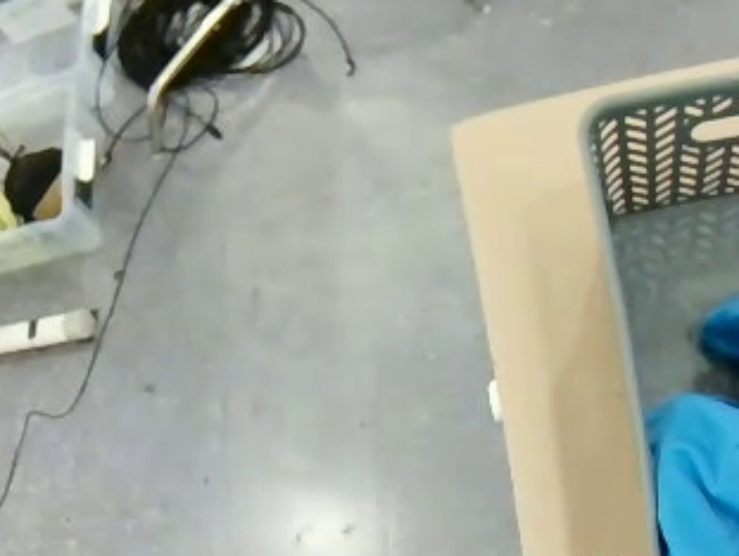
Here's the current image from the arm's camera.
Query: Give me the depth of the point at x=167, y=495. Measure in m. Number only.
Result: 1.51
Query: Give me the depth of the point at x=238, y=345. Measure in m. Number only.
Result: 1.58
Query: Give me the depth of the point at x=367, y=15. Measure in m. Number only.
Result: 1.80
Query: Give me the depth of the point at x=383, y=493. Measure in m. Number only.
Result: 1.40
Query: Give me the depth of the point at x=540, y=162. Measure in m. Number only.
Result: 0.59
